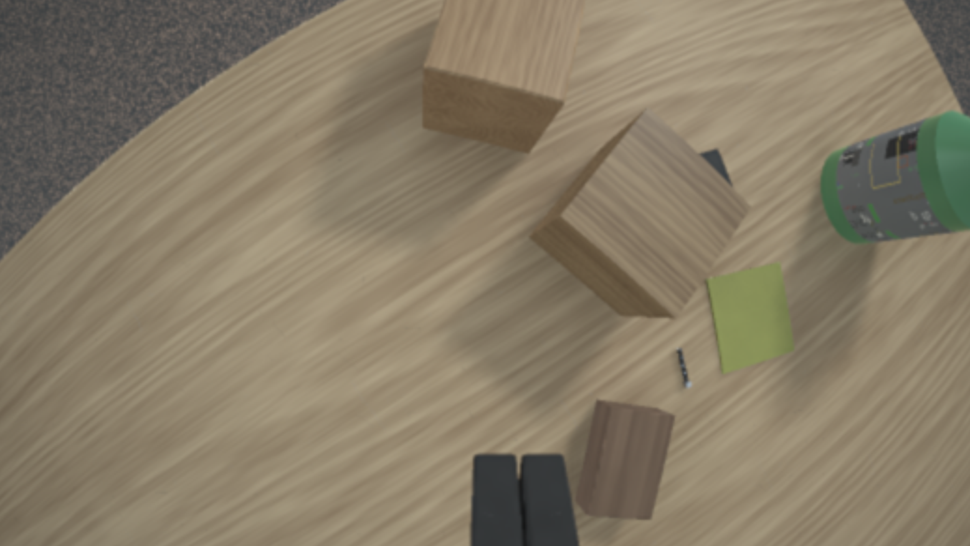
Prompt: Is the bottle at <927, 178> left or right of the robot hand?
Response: It's right for the bottle at <927, 178>.

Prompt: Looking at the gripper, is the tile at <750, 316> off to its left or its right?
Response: For the tile at <750, 316>, it's right.

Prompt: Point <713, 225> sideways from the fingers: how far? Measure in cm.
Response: 8.1 cm to the right, approximately.

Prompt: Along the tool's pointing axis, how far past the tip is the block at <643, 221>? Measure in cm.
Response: I'd say 7.1 cm.

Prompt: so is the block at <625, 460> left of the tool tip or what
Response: no

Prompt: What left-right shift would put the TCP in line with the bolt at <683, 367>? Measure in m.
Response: About 0.091 m to the right.

